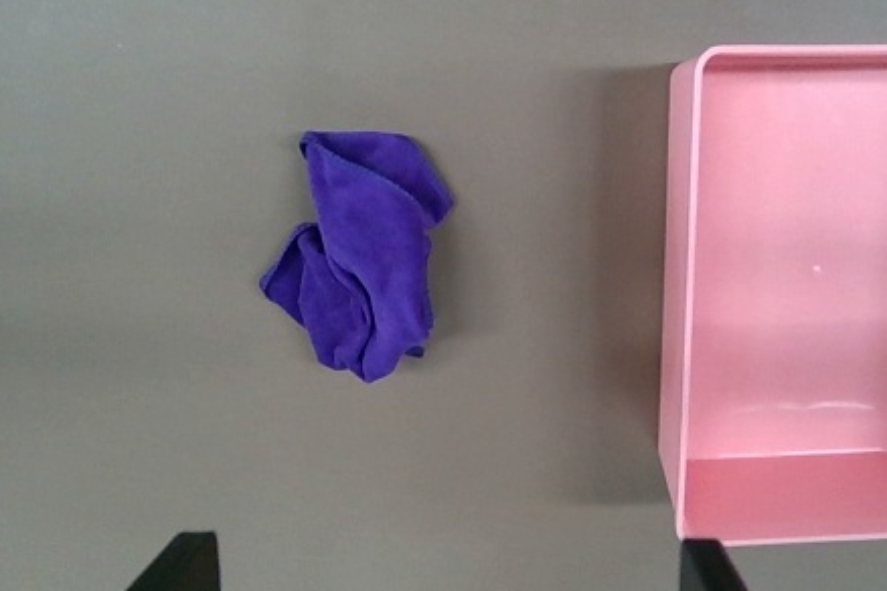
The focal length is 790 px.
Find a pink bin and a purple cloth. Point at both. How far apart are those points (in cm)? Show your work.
Pink bin: pixel (875, 203), depth ≈ 55.9 cm
Purple cloth: pixel (349, 276), depth ≈ 51.2 cm
Gap across the image ≈ 37.1 cm
Depth gap = 55.9 - 51.2 = 4.7 cm
Total distance = √(gap across the image² + depth gap²) = √(37.1² + 4.7²) = 37.4 cm
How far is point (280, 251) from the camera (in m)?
0.55
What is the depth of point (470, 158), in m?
0.54
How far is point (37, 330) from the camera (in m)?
0.56
